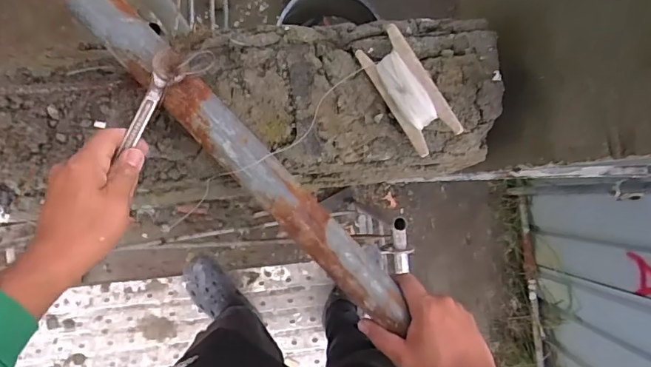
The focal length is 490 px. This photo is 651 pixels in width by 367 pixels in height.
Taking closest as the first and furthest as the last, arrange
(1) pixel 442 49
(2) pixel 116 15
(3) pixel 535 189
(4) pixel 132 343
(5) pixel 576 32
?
1. (2) pixel 116 15
2. (5) pixel 576 32
3. (1) pixel 442 49
4. (4) pixel 132 343
5. (3) pixel 535 189

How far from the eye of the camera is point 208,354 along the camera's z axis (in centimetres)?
65.8

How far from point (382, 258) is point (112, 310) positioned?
77.9 centimetres

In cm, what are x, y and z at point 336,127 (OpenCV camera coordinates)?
(1.3, -6.6, 57.8)

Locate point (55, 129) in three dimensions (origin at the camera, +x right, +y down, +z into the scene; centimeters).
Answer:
(-30.7, -6.1, 55.4)

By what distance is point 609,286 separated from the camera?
2.255m

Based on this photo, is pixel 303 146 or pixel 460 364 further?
pixel 303 146

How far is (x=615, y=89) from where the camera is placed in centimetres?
47.2

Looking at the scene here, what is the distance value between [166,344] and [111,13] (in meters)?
1.117

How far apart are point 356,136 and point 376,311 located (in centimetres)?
20.1

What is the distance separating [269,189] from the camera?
510 millimetres

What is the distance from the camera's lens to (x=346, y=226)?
9.369 feet

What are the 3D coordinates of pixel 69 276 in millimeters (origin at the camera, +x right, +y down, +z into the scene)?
(-216, 79, 412)

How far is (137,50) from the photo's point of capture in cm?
48.7

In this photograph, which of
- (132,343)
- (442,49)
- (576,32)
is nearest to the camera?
(576,32)

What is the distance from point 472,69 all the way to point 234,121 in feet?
0.966

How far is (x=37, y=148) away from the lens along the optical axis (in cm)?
54.6

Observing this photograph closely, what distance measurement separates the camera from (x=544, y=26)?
0.590 metres

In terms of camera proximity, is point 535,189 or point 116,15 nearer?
point 116,15

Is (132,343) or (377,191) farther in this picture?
(377,191)

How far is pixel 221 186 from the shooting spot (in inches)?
22.55

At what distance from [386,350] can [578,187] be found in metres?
2.168

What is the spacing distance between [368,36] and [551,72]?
223 mm
